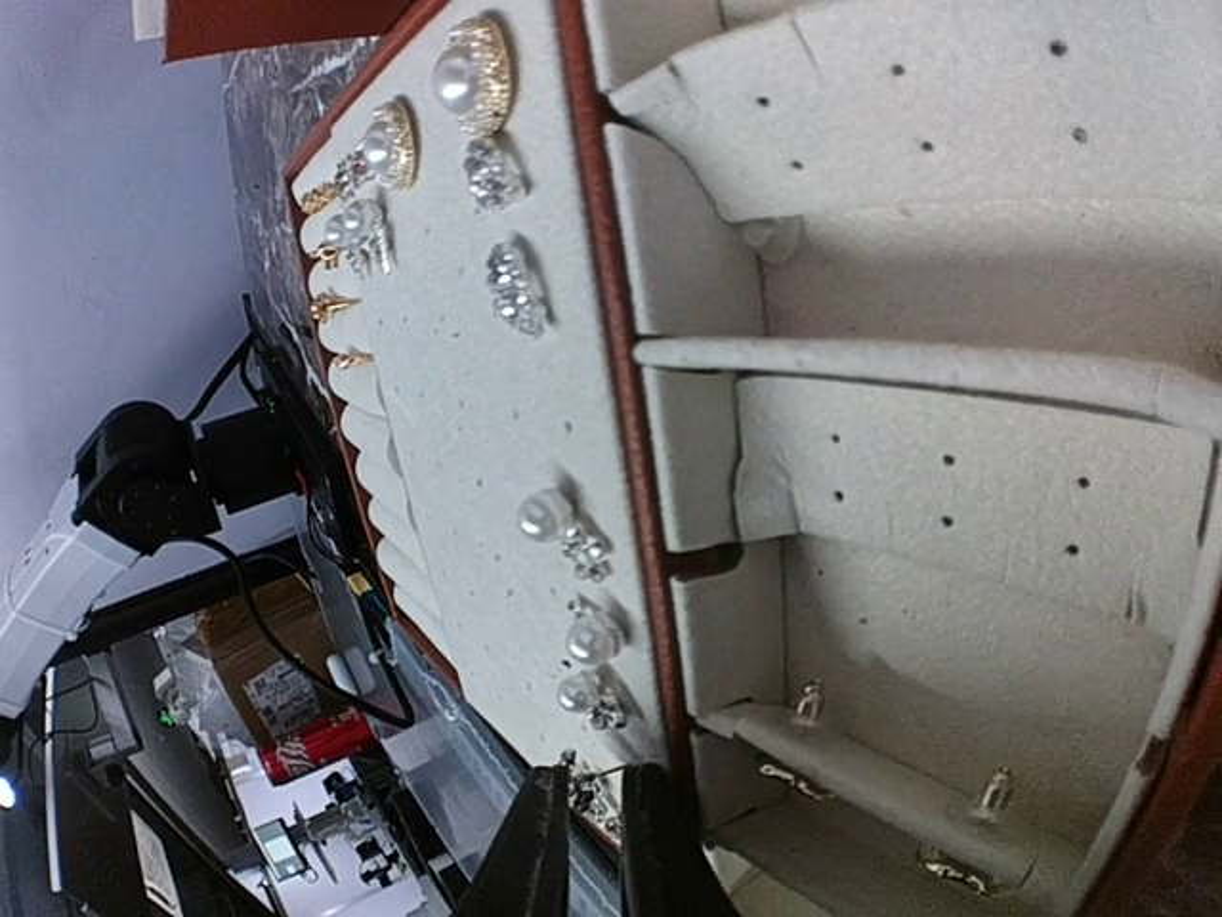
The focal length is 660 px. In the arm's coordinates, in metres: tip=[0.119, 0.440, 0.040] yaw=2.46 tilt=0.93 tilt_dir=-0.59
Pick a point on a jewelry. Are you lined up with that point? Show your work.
Jewelry: at (516, 285)
Where the gripper would land if lowered vertically: (628, 771)
Offset right in the image ≈ -0.020 m
Offset up in the image ≈ 0.072 m
Image right, in the arm's axes = (cos(yaw), sin(yaw)) = (cos(2.46), sin(2.46)) = (-0.777, 0.630)
Image up, in the arm's axes = (-sin(yaw), cos(yaw)) = (-0.630, -0.777)
Move = offset right × image right + offset up × image up = -0.020 × (-0.777, 0.630) + 0.072 × (-0.630, -0.777) = (-0.030, -0.069) m
Goal = tip + move = (0.119, 0.440) + (-0.030, -0.069) = (0.089, 0.371) m
Length of the move = √((-0.030)² + (-0.069)²) = 0.075 m
Lined up (within 0.02 m)? 0.075 ≥ 0.02, so no
